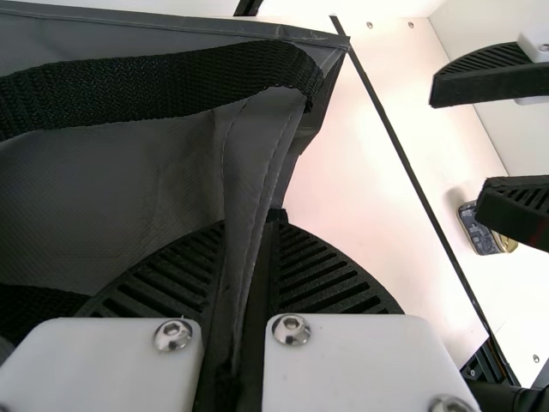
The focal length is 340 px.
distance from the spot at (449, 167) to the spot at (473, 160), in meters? 0.090 m.
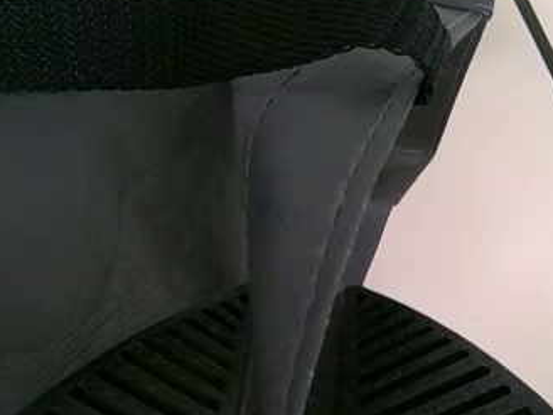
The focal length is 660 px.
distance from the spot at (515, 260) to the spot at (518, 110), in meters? 0.130 m.
